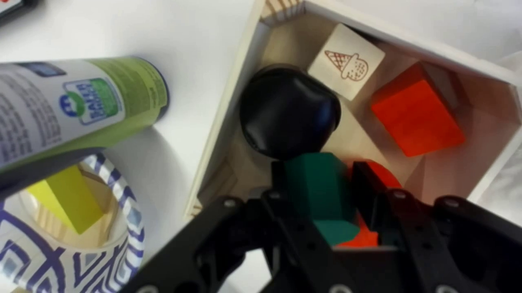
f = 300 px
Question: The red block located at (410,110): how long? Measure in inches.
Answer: 1.8 in

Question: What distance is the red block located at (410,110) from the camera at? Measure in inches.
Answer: 6.4 in

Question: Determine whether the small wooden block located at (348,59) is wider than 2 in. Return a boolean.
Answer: False

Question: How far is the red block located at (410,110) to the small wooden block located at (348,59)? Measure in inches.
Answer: 1.8 in

